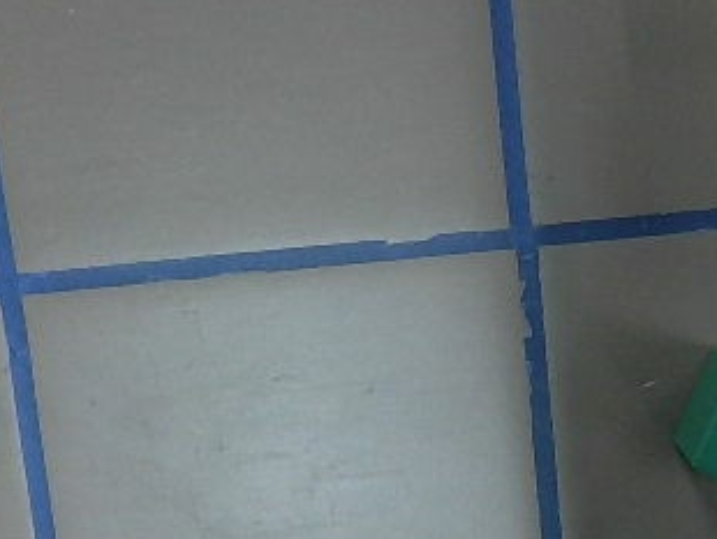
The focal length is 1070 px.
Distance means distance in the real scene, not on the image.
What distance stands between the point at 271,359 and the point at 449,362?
0.271ft

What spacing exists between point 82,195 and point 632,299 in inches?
10.06

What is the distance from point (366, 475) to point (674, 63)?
236mm

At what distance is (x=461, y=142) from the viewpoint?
48.6 cm

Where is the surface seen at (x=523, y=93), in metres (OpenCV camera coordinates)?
(0.074, -0.079, 0.481)

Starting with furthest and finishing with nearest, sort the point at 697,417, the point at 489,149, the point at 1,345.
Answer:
the point at 1,345, the point at 489,149, the point at 697,417

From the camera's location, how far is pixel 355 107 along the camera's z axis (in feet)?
1.608

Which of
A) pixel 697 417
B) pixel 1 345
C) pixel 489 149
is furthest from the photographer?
pixel 1 345

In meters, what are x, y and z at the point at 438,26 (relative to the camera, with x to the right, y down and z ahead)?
(0.036, -0.108, 0.483)

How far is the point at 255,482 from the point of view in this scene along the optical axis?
0.509 m

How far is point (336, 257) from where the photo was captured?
1.629 ft

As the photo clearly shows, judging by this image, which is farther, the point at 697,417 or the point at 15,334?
the point at 15,334

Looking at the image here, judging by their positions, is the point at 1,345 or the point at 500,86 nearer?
the point at 500,86

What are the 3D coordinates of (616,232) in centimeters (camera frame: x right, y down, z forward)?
(11.7, -1.7, 48.2)

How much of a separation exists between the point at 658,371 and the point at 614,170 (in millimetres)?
95

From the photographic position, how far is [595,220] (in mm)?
482

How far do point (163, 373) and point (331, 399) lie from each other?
79 mm

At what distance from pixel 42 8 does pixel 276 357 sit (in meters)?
0.186

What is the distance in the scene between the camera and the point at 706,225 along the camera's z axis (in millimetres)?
477

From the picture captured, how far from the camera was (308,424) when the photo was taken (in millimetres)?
504

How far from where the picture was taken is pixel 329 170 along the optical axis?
0.494m

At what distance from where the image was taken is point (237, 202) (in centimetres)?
49.9
